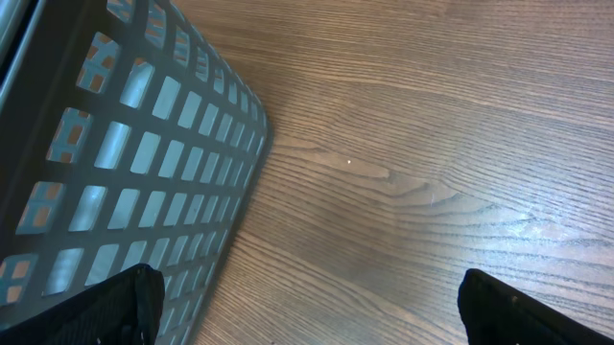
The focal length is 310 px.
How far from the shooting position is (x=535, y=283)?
0.877 ft

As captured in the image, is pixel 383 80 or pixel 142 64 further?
pixel 383 80

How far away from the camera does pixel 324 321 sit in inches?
12.71

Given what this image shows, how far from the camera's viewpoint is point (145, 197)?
0.660 feet

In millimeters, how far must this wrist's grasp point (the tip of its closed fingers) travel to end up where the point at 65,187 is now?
133

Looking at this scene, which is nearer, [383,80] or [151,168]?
[151,168]

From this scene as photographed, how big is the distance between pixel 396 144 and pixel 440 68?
0.091 metres

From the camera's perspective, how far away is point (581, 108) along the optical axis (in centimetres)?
27.5

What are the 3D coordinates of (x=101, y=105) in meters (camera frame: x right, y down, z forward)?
(-0.102, -0.033, 0.153)

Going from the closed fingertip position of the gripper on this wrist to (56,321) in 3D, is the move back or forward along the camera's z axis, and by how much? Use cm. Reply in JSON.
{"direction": "back", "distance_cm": 3.5}

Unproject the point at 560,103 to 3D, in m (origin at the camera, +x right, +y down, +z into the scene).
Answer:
(0.231, -0.064, 0.281)

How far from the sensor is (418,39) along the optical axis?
0.334m

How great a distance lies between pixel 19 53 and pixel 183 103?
0.304 feet

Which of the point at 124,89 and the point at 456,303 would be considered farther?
the point at 456,303

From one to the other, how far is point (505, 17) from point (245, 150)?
291 millimetres

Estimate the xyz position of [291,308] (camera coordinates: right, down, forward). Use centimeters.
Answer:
(-1.8, 14.6, 33.7)

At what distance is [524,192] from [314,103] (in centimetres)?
22.9

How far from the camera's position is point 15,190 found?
5.19 inches

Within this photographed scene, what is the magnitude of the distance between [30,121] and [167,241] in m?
0.132

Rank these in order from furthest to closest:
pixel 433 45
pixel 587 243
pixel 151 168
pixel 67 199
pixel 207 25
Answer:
pixel 207 25 → pixel 433 45 → pixel 587 243 → pixel 151 168 → pixel 67 199

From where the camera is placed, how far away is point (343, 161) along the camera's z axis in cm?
34.1

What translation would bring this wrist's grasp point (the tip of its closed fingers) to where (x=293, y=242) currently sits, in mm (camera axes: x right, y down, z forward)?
(-15, 44, 252)

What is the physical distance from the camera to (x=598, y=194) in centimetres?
26.2

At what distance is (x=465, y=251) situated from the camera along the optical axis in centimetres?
28.9

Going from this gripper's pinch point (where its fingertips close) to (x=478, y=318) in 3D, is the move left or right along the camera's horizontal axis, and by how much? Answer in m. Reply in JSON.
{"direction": "right", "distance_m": 0.048}

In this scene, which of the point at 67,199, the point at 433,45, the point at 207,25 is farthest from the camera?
the point at 207,25
